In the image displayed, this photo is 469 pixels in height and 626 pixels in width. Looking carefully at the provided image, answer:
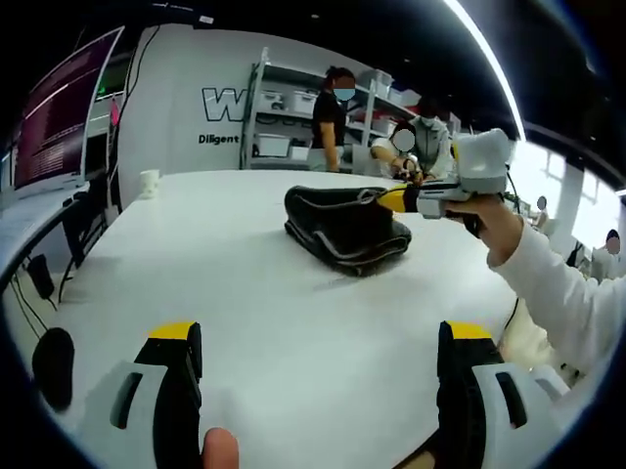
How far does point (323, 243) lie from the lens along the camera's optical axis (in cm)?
31.4

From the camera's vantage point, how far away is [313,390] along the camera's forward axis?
0.444ft

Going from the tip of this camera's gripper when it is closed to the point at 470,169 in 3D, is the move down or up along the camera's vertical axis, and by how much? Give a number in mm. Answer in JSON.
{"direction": "up", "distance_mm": 123}

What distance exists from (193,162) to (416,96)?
15.194ft

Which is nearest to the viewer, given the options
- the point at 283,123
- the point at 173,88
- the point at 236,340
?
the point at 236,340

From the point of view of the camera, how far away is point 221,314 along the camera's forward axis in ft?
0.643

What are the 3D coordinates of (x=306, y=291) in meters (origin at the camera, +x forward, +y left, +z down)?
(0.255, 0.013, 0.072)

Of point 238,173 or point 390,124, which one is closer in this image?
point 238,173

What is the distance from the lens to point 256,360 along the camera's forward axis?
0.508ft

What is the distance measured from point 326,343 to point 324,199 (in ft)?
0.720

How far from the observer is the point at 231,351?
15.7 centimetres

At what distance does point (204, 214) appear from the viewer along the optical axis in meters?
0.431

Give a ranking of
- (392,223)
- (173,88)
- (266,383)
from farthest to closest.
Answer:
(173,88) > (392,223) > (266,383)

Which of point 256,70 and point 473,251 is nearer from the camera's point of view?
point 473,251

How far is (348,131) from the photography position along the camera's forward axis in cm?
305.1

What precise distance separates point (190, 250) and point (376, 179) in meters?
1.358

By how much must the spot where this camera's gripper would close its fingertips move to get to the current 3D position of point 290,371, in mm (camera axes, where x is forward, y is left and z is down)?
(26, 21, 68)

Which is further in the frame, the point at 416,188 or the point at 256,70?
the point at 256,70

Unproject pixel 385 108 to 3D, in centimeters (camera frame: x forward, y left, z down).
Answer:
(294.6, -118.2, -216.7)

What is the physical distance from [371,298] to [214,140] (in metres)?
2.699

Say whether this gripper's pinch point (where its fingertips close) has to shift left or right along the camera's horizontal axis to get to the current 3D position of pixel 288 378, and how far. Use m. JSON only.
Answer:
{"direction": "left", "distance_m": 0.022}

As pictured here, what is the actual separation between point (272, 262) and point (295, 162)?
2349 millimetres

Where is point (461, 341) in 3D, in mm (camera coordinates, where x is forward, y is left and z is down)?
(74, -71, 53)

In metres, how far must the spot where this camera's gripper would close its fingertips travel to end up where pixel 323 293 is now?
0.134

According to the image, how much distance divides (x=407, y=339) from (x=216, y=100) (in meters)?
2.868

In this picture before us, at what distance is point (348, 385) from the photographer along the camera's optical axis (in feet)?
0.467

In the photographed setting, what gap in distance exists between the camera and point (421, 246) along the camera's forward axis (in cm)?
43.3
